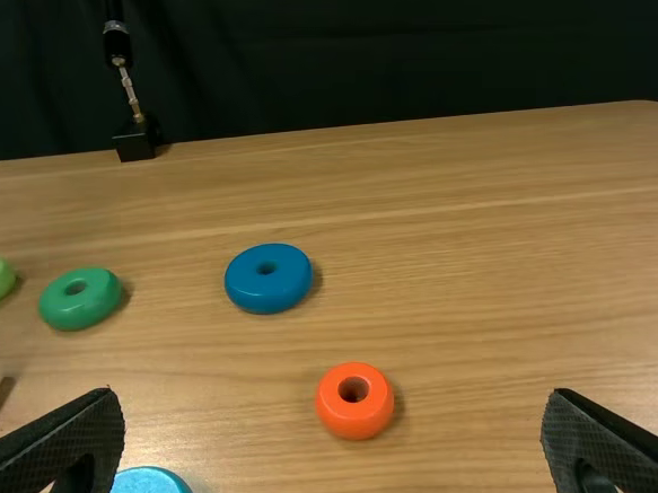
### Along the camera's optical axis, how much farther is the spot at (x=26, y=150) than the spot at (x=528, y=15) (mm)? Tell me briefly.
It's 117 mm farther away.

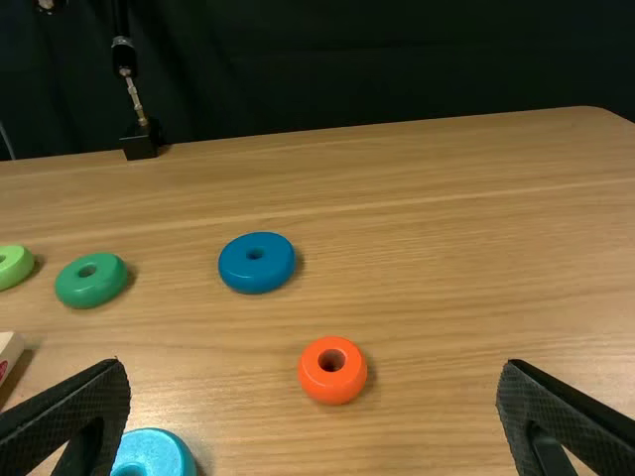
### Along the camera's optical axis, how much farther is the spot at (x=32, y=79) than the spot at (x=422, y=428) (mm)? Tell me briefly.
It's 423 mm farther away.

